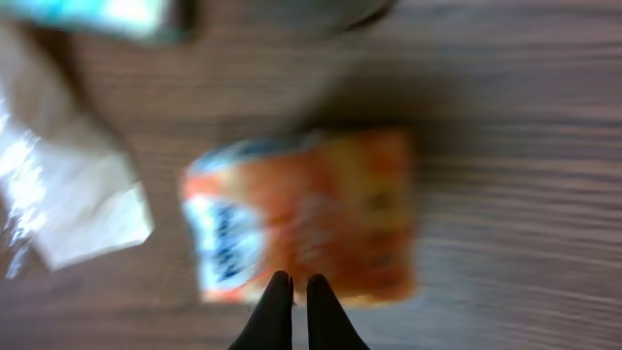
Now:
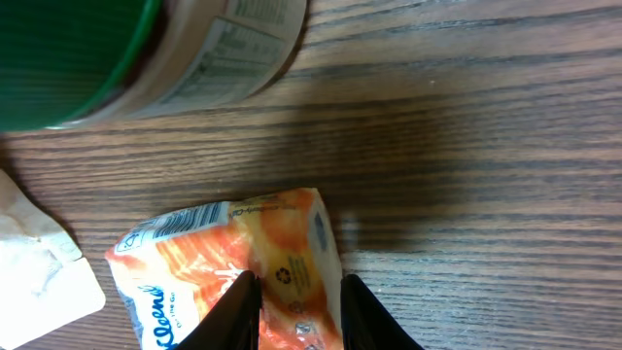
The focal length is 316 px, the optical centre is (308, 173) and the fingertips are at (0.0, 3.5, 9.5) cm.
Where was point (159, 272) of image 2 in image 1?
[235, 196]
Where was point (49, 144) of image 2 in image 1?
[121, 62]
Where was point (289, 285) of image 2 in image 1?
[372, 213]
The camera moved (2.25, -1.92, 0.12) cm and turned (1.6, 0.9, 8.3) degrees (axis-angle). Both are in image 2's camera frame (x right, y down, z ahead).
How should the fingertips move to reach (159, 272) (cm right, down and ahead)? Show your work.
Same point in image 1: (235, 196)
Lens distortion: small
Corrected for the turn = (235, 196) rotated by (-1.6, -0.9, -8.3) degrees = (234, 216)
Disparity in x = 234 - 159 = 75 px
Pixels from centre = 234 - 308 = -74 px
Depth = (focal length * move right - pixels from centre * move ahead) / disparity = (316 * 2.25 - (-74) * 0.12) / 75 = (711 - (-8.88)) / 75 = 719.88 / 75 = 9.6 cm
Right of the camera = (x - centre x) * depth / focal length = (159 - 308) * 9.6 / 316 = -4.5 cm
Down from the camera = (y - centre y) * depth / focal length = (272 - 173) * 9.6 / 316 = 3.0 cm
From the fingertips = (right, down, depth) - fingertips = (-4.5, 3.0, 9.6) - (0.0, 3.5, 9.5) = (-4.5, -0.5, 0.1) cm
Is that point where the fingertips would close? maybe
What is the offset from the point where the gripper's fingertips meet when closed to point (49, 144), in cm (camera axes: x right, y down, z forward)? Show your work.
Same point in image 1: (121, 62)
Lens distortion: small
Corrected for the turn = (121, 62) rotated by (-1.6, -0.9, -8.3) degrees = (102, 99)
Disparity in x = 102 - 49 = 53 px
Pixels from centre = 102 - 308 = -206 px
Depth = (focal length * move right - pixels from centre * move ahead) / disparity = (316 * 2.25 - (-206) * 0.12) / 53 = (711 - (-24.72)) / 53 = 735.72 / 53 = 13.9 cm
Right of the camera = (x - centre x) * depth / focal length = (49 - 308) * 13.9 / 316 = -11.4 cm
Down from the camera = (y - centre y) * depth / focal length = (144 - 173) * 13.9 / 316 = -1.3 cm
From the fingertips = (right, down, depth) - fingertips = (-11.4, -1.3, 13.9) - (0.0, 3.5, 9.5) = (-11.4, -4.8, 4.4) cm
Is that point where the fingertips would close? no
